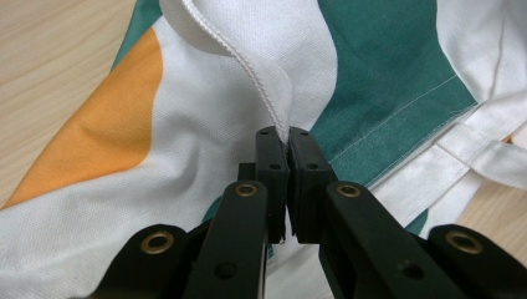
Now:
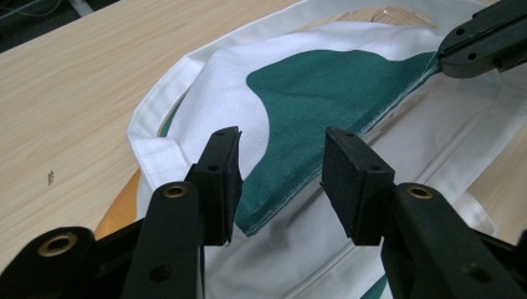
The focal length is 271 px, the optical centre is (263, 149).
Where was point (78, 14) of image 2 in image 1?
out of view
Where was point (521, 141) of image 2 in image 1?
out of view
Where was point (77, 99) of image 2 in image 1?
out of view
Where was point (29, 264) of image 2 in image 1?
on the gripper
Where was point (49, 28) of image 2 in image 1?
out of view
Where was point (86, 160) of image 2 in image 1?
[41, 54]
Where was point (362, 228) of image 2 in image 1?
on the gripper
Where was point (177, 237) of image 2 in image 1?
on the gripper
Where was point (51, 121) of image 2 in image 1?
out of view
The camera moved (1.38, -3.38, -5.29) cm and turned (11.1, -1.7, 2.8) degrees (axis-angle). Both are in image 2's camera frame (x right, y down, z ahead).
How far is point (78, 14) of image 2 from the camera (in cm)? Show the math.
Match in image 1: out of view, so can't triangulate
Depth by eye ≈ 140.3 cm
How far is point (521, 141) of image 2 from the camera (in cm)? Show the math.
Match in image 1: out of view, so can't triangulate
Depth by eye ≈ 27.9 cm
